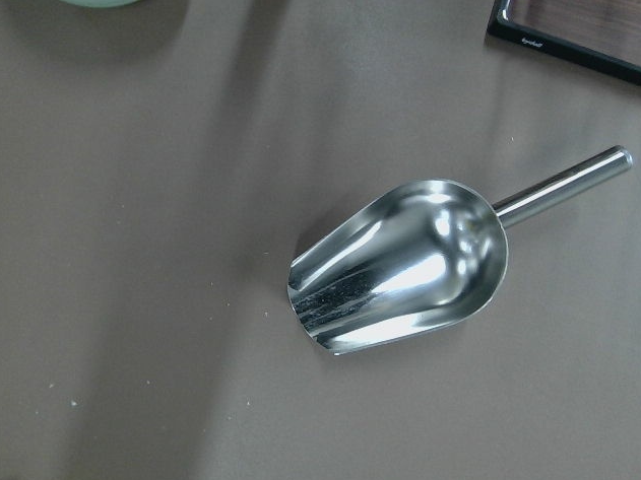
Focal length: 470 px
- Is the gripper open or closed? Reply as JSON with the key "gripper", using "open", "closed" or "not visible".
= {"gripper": "not visible"}
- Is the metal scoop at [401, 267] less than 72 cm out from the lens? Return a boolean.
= True
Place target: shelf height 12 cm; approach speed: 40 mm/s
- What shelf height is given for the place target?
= 12 cm
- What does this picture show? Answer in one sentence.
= A shiny metal scoop lies on a plain grey-brown surface, with parts of two other objects at the top edge.
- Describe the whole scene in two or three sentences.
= A shiny metal scoop rests on a grey-brown surface, with its handle pointing to the upper right. Part of a pale green object shows at the top left, and the corner of a dark-rimmed object with a brown inside shows at the top right. The surface has soft shadows and a few small pale specks.
